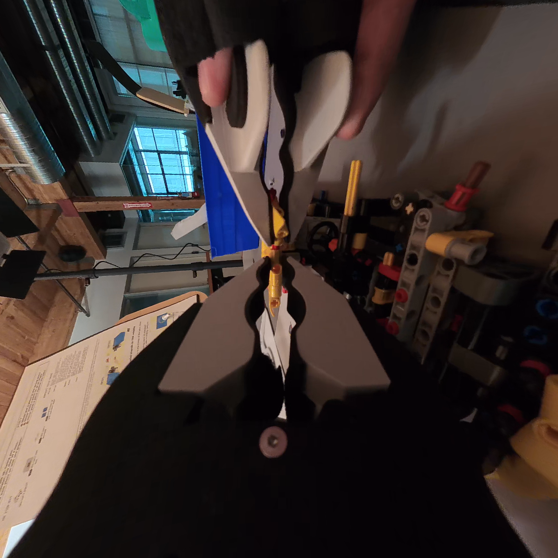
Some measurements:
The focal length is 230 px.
Operator: For the log: distance between the yellow axle near (353,187) and the surface at (239,46)? Tell me briefly.
Robot: Close to 66 mm.
Operator: Which has the larger distance to the camera, the instruction sheet near (75,392) or the small yellow Lego sub-assembly near (276,276)? Tell me briefly.
Robot: The instruction sheet.
Operator: What's the distance from my viewpoint to the yellow axle near (353,187)? Answer in a sentence.
Robot: The camera is 107 mm from the yellow axle near (353,187).
Operator: Camera distance of the blue panel near (223,196)? Tell me briefly.
Robot: Depth: 404 mm.
